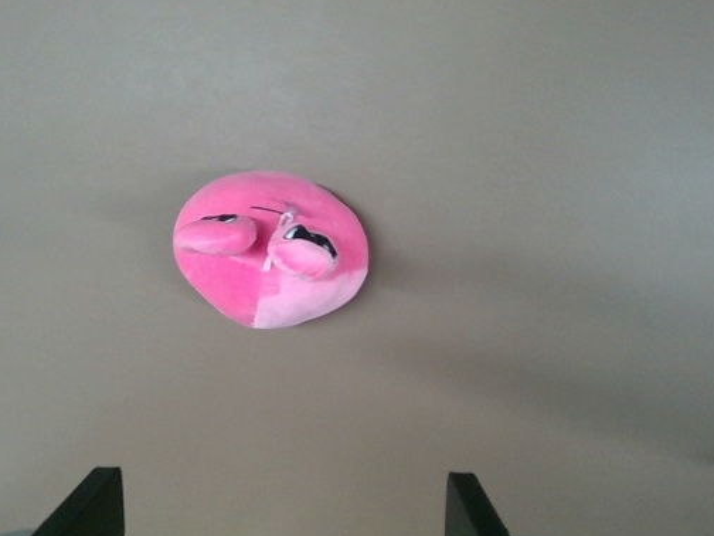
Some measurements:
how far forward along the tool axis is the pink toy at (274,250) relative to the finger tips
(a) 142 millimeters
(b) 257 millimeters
(b) 257 millimeters
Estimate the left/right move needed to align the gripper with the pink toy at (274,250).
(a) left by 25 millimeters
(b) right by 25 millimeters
(a) left by 25 millimeters
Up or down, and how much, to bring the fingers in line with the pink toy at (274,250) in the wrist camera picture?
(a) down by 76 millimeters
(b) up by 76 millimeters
(b) up by 76 millimeters
